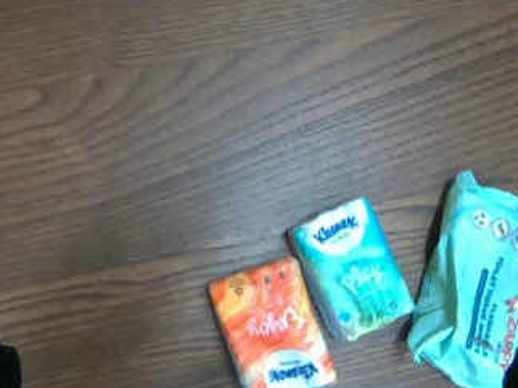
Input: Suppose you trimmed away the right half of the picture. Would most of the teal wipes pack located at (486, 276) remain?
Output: no
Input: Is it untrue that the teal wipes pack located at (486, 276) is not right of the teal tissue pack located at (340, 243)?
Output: yes
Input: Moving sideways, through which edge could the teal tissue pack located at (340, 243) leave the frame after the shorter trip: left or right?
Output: right
